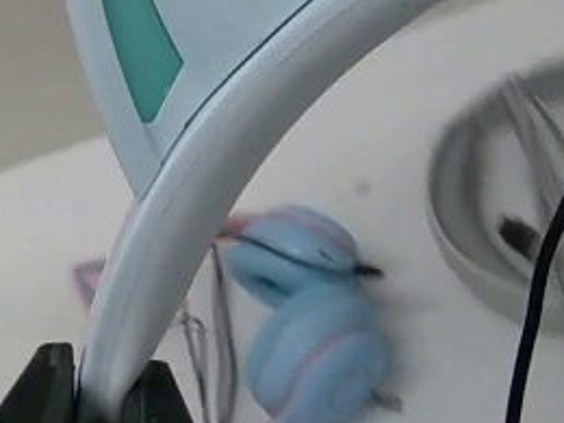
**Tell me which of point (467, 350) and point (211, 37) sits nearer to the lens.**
point (211, 37)

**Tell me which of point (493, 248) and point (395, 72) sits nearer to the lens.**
point (493, 248)

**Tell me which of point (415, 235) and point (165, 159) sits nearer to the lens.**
point (165, 159)

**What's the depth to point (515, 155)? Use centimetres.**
60.5

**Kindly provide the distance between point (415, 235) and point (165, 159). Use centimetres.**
49.4

